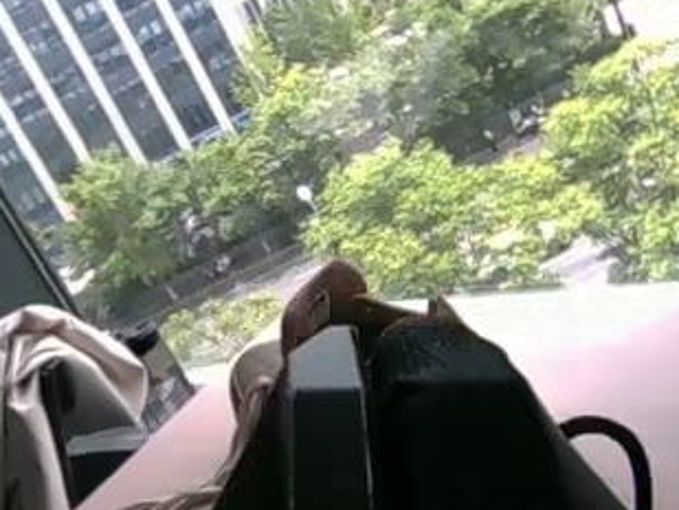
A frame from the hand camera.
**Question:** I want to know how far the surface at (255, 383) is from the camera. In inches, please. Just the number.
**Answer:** 26.7

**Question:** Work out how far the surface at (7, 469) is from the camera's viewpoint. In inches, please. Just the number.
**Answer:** 36.7

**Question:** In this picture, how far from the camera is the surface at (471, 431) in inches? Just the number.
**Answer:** 2.6

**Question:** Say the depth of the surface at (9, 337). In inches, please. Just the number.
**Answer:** 39.3

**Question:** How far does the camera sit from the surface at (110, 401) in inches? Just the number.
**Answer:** 42.5

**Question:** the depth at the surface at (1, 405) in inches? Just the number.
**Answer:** 36.8

